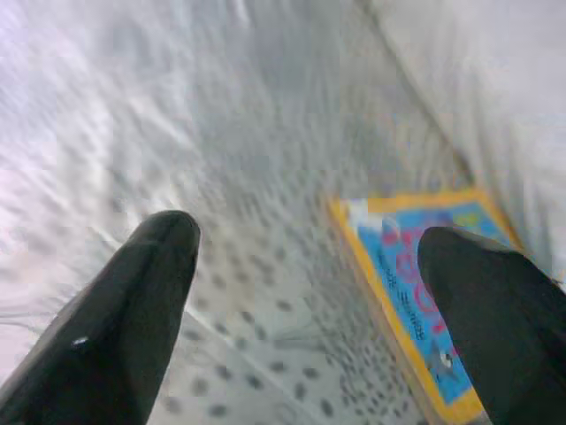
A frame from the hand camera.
point (172, 173) camera distance (metres)	0.26
depth of point (220, 293) (metres)	0.22
point (115, 115) z-depth (metres)	0.28
distance camera to point (294, 373) (metres)	0.20
larger camera distance point (125, 36) or point (277, 258)	point (125, 36)
depth to point (214, 278) (metres)	0.22
